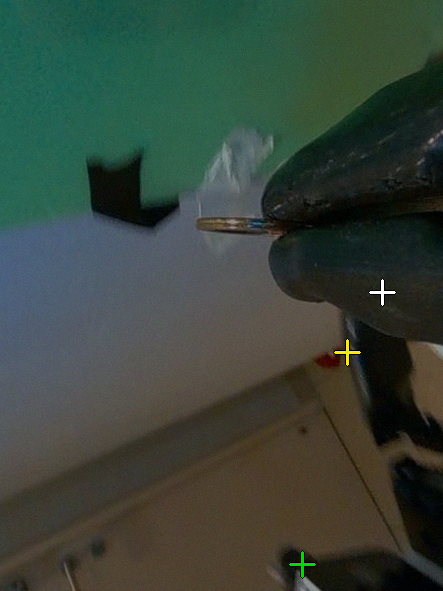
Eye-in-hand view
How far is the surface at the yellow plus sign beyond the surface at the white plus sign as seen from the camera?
4.7 inches

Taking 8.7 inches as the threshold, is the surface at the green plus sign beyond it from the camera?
no

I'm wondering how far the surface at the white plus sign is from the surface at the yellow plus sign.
4.9 inches

